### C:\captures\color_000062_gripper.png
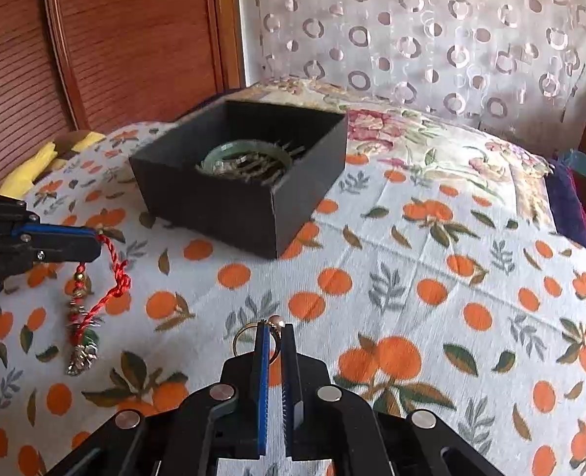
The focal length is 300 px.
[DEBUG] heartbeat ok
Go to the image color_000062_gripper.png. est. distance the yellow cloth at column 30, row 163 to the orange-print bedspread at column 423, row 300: 67 cm
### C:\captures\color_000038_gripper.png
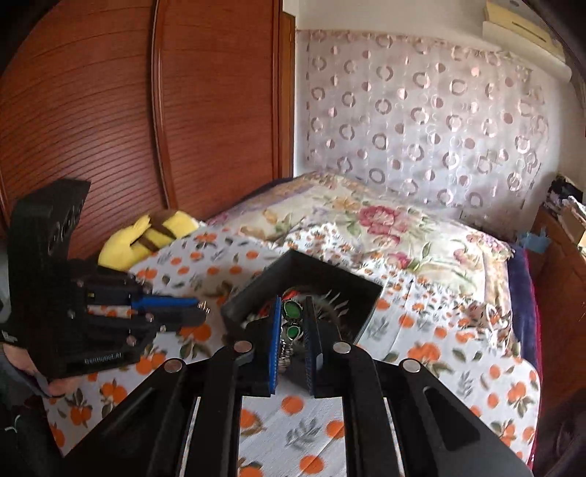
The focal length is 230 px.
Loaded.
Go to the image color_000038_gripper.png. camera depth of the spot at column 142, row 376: 18 cm
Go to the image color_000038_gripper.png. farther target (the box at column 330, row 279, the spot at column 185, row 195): the spot at column 185, row 195
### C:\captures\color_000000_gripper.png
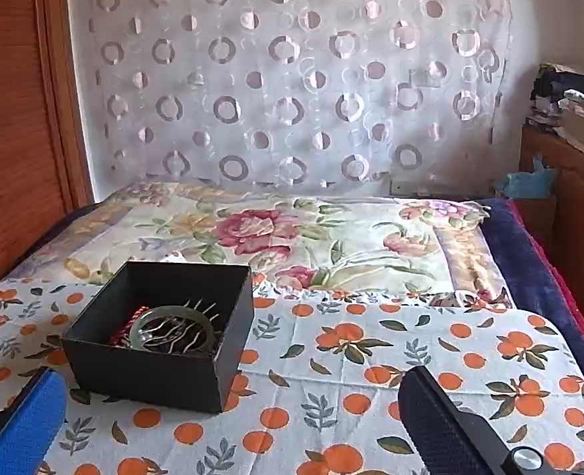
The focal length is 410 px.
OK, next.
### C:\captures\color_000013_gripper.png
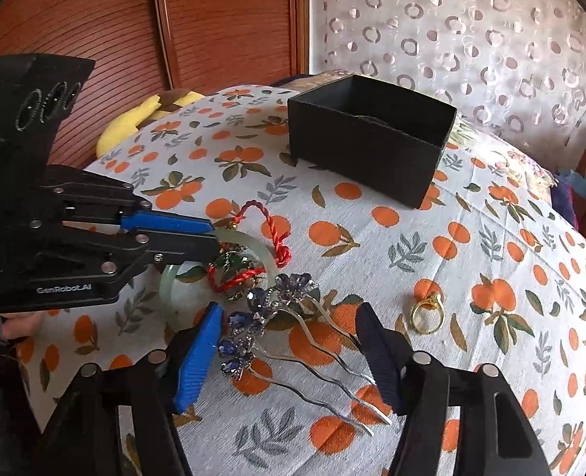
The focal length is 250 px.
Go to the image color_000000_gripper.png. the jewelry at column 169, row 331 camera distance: 34 cm
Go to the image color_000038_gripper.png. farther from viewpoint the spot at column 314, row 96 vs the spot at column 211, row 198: the spot at column 314, row 96
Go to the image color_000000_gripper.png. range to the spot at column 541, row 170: 168 cm
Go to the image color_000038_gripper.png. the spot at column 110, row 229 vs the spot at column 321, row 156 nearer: the spot at column 110, row 229
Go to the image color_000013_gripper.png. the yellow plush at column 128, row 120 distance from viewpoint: 42 cm
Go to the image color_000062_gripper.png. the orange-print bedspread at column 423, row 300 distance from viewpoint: 17 cm
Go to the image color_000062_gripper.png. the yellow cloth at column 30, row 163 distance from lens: 42 cm
